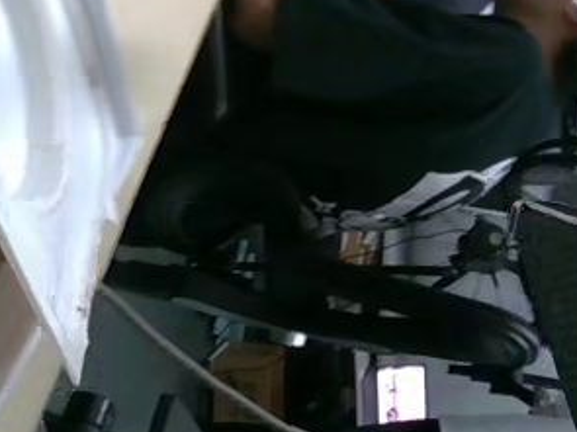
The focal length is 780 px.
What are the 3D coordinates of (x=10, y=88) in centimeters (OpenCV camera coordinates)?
(-6.0, -2.8, 15.8)

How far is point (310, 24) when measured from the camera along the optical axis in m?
0.884

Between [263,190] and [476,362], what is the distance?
0.296 meters

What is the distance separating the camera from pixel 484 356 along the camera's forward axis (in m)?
0.862

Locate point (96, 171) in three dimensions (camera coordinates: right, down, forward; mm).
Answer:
(-49, -12, 190)

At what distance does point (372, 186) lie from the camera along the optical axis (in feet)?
3.002

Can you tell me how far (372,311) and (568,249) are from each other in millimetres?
809

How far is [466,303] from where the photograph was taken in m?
0.871

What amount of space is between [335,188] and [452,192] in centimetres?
13.7

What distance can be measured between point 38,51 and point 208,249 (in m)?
0.793

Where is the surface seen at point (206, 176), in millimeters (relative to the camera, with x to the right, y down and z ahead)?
(-99, -48, 910)

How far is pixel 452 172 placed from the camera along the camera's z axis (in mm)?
919

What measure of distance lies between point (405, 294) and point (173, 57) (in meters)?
0.647

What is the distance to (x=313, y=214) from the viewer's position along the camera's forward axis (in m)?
0.931

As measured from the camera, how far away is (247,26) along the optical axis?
2.931ft

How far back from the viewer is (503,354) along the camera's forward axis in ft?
2.815

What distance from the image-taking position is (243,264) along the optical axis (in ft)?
3.087
